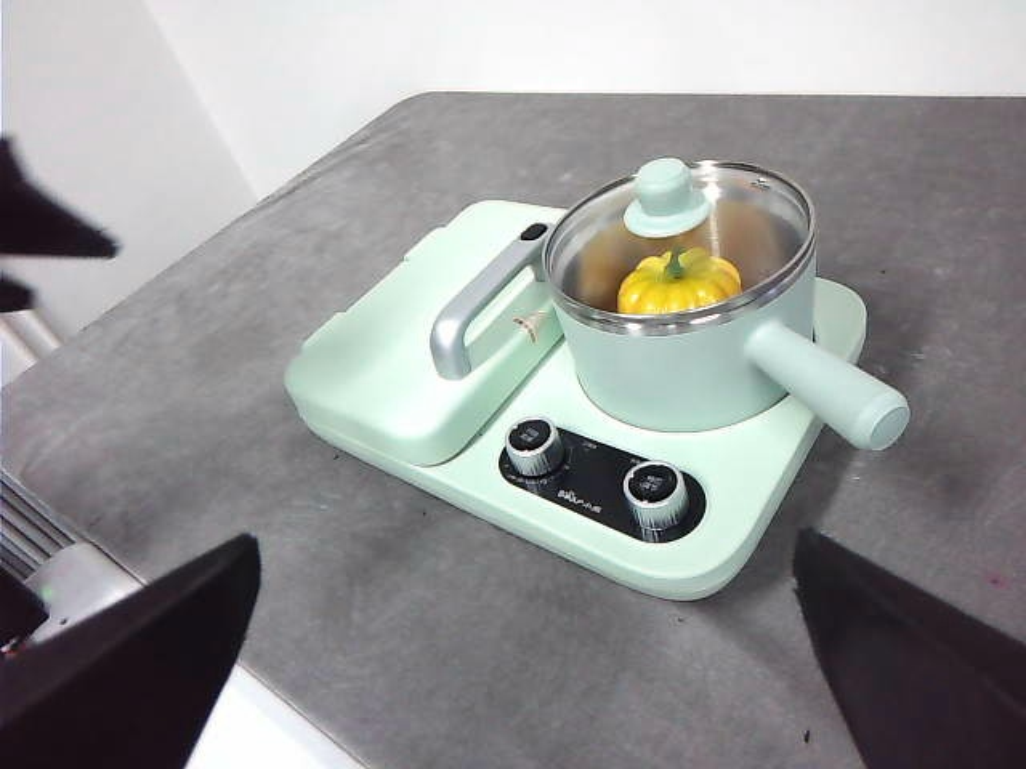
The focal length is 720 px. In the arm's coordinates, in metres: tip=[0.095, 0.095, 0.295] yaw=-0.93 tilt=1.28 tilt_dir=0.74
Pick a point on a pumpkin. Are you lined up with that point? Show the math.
Pumpkin: pixel (677, 284)
Where the gripper would land if lowered straight down: below the picture
Error right in the picture ≈ 0.048 m
Error up in the picture ≈ 0.311 m
Picture right, in the arm's axes = (cos(yaw), sin(yaw)) = (cos(-0.93), sin(-0.93)) = (0.598, -0.802)
Picture up, in the arm's axes = (-sin(yaw), cos(yaw)) = (0.802, 0.598)
Move = error right × picture right + error up × picture up = 0.048 × (0.598, -0.802) + 0.311 × (0.802, 0.598) = (0.278, 0.147) m
Target = tip + move = (0.095, 0.095) + (0.278, 0.147) = (0.373, 0.242) m
Length of the move = √(0.278² + 0.147²) = 0.314 m
Lined up (within 0.02 m)? 0.314 ≥ 0.02, so no
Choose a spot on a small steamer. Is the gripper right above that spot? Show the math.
Small steamer: pixel (682, 366)
Where the gripper would land if lowered straight down: below the picture
Error right in the picture ≈ 0.037 m
Error up in the picture ≈ 0.234 m
Picture right, in the arm's axes = (cos(yaw), sin(yaw)) = (cos(-0.93), sin(-0.93)) = (0.598, -0.802)
Picture up, in the arm's axes = (-sin(yaw), cos(yaw)) = (0.802, 0.598)
Move = error right × picture right + error up × picture up = 0.037 × (0.598, -0.802) + 0.234 × (0.802, 0.598) = (0.210, 0.110) m
Target = tip + move = (0.095, 0.095) + (0.210, 0.110) = (0.305, 0.205) m
Length of the move = √(0.210² + 0.110²) = 0.237 m
Lined up (within 0.02 m)? 0.237 ≥ 0.02, so no
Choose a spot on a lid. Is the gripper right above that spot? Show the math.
Lid: pixel (682, 241)
Where the gripper would land if lowered straight down: below the picture
Error right in the picture ≈ 0.056 m
Error up in the picture ≈ 0.328 m
Picture right, in the arm's axes = (cos(yaw), sin(yaw)) = (cos(-0.93), sin(-0.93)) = (0.598, -0.802)
Picture up, in the arm's axes = (-sin(yaw), cos(yaw)) = (0.802, 0.598)
Move = error right × picture right + error up × picture up = 0.056 × (0.598, -0.802) + 0.328 × (0.802, 0.598) = (0.297, 0.151) m
Target = tip + move = (0.095, 0.095) + (0.297, 0.151) = (0.392, 0.246) m
Length of the move = √(0.297² + 0.151²) = 0.333 m
Lined up (within 0.02 m)? 0.333 ≥ 0.02, so no
